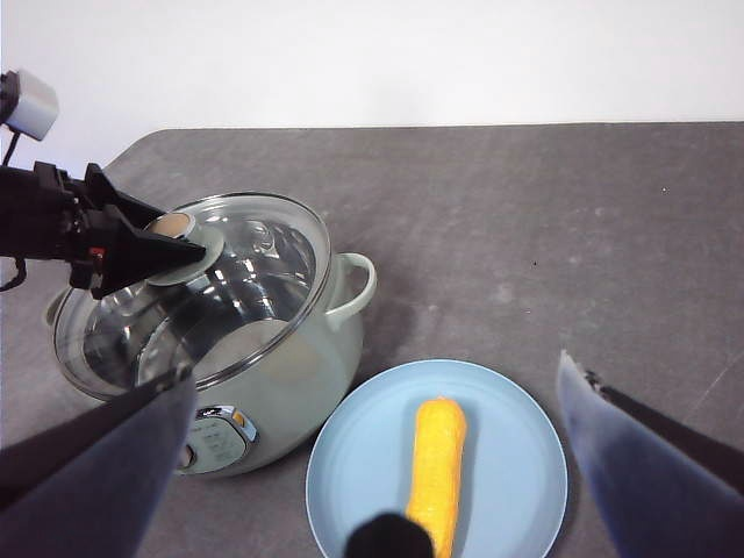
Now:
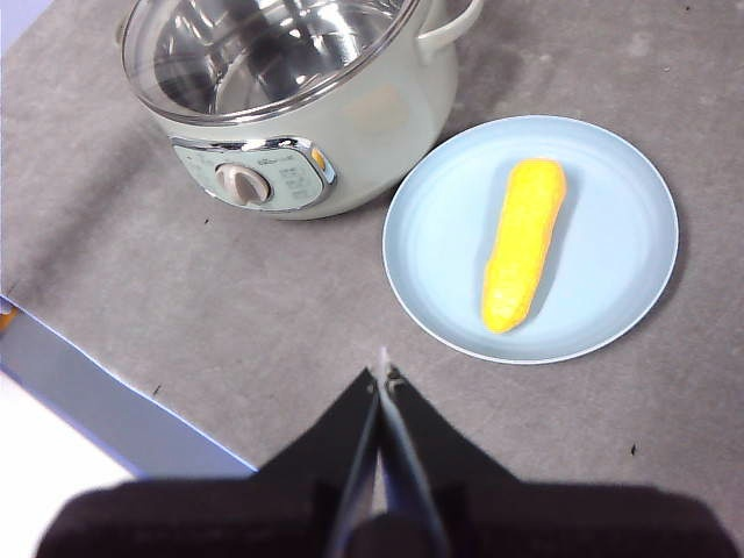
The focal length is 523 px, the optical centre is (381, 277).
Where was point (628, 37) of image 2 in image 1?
[494, 288]
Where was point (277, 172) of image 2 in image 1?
[200, 438]
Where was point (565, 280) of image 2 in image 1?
[481, 514]
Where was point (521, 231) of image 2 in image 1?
[433, 471]
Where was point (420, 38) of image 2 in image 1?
[329, 313]
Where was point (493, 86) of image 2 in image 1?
[394, 333]
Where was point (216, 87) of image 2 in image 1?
[139, 357]
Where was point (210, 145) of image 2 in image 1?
hidden
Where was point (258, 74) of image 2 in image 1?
[181, 337]
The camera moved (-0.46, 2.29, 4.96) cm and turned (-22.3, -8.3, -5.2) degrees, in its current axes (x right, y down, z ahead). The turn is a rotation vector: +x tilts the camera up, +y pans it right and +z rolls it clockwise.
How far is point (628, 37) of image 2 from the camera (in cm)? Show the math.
Same point in image 1: (494, 288)
Lens distortion: small
With the camera's turn undone = (494, 288) rotated by (22.3, 8.3, 5.2) degrees = (597, 86)
Shift in y = 86 - 37 = 49 px
Pixels from centre = 86 - 277 = -191 px
Depth = (focal length × move down - pixels from centre × move ahead) / shift = (523 × 2.29 - (-191) × 4.96) / 49 = (1197.67 - (-947.36)) / 49 = 2145.03 / 49 = 43.8 cm
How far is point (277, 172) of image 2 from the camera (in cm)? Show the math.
Same point in image 1: (200, 438)
Lens distortion: small
With the camera's turn undone = (200, 438) rotated by (22.3, 8.3, 5.2) degrees = (283, 215)
Shift in y = 215 - 172 = 43 px
Pixels from centre = 215 - 277 = -62 px
Depth = (focal length × move down - pixels from centre × move ahead) / shift = (523 × 2.29 - (-62) × 4.96) / 43 = (1197.67 - (-307.52)) / 43 = 1505.19 / 43 = 35.0 cm
